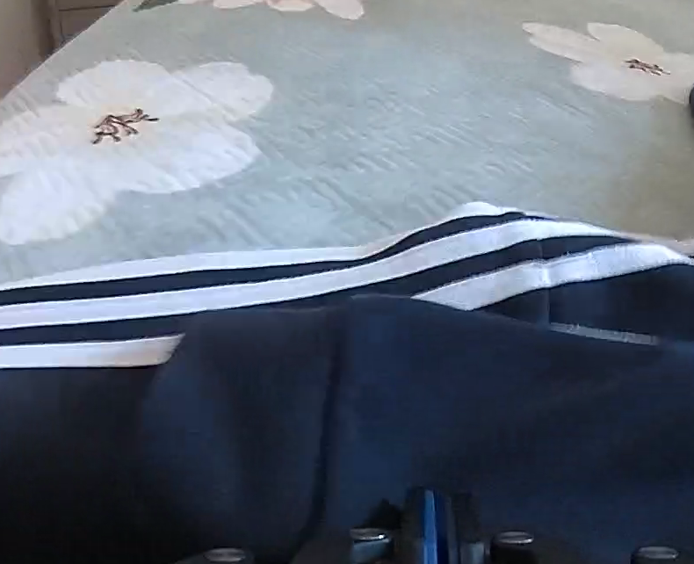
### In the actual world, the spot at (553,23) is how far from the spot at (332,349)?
about 0.498 m

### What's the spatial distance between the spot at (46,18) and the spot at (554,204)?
about 1.497 m

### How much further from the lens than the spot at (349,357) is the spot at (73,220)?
about 0.120 m

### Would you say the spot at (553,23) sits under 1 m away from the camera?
yes

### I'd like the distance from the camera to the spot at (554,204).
about 0.317 m

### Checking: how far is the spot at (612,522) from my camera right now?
about 0.158 m

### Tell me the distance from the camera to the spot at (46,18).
about 1.391 m

